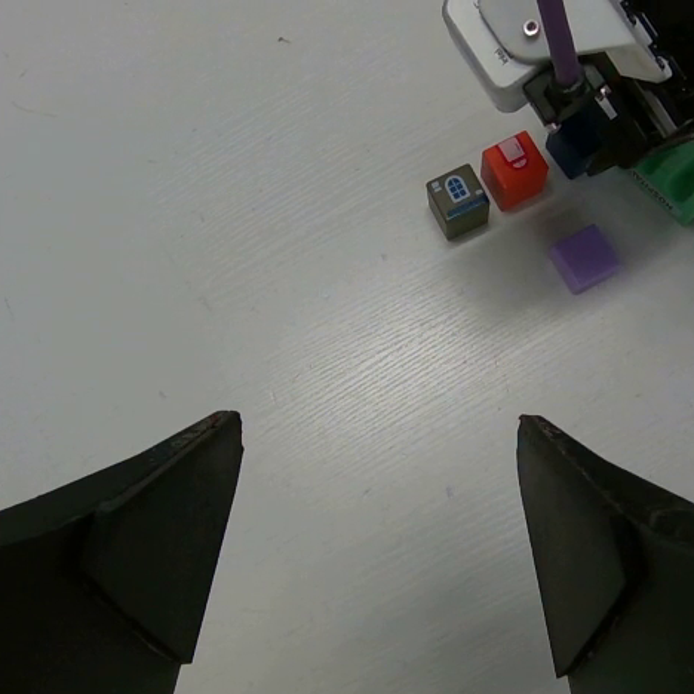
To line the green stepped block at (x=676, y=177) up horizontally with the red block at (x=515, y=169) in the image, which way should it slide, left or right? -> left
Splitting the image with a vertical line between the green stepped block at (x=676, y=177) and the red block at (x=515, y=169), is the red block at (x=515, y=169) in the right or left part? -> left
